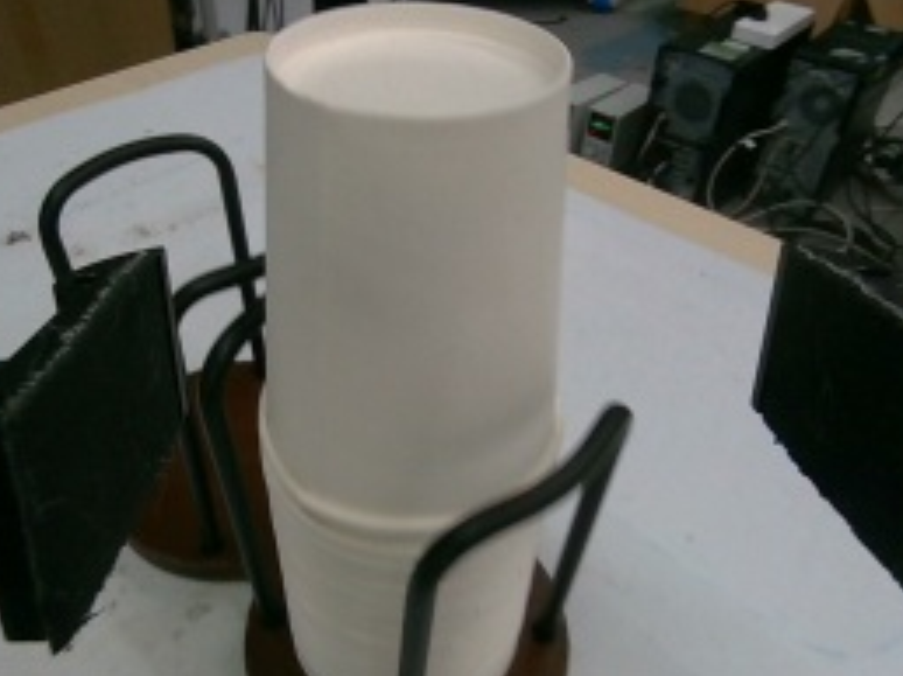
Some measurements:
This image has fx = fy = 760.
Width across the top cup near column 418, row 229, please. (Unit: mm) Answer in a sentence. The top cup near column 418, row 229 has a width of 54 mm.
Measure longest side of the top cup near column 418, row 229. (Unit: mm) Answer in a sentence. End to end, the top cup near column 418, row 229 spans about 104 mm.
